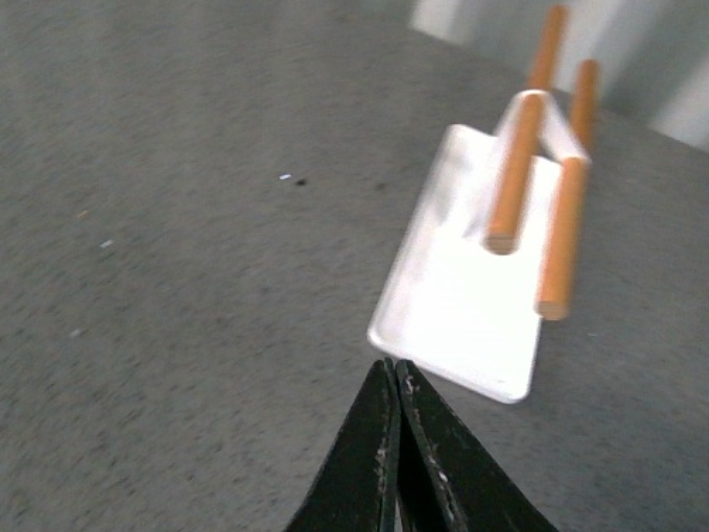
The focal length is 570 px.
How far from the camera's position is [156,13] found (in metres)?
0.565

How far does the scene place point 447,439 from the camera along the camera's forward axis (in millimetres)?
78

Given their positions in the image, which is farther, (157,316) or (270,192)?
(270,192)

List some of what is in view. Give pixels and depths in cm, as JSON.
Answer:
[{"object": "rack", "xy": [482, 270], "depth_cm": 42.2}, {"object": "desktop", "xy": [93, 270], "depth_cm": 36.0}]

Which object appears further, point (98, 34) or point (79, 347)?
point (98, 34)

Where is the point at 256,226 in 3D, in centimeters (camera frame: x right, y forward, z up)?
(-7.2, 41.0, 2.9)

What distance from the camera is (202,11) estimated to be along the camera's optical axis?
1.920 feet

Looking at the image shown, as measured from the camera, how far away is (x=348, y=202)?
1.457 ft

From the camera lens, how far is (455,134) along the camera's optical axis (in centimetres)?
52.1

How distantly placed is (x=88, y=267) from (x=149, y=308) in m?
0.052

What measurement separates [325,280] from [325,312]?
0.027 metres

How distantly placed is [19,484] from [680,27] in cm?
62.8

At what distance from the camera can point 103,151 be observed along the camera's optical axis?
1.405ft

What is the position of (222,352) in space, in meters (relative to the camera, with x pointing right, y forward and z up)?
(-0.081, 0.341, -0.053)

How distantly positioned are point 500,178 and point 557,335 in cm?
15.8

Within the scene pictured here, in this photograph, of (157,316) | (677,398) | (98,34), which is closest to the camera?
(157,316)

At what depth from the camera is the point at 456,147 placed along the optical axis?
1.668 ft

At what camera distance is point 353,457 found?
0.073 m
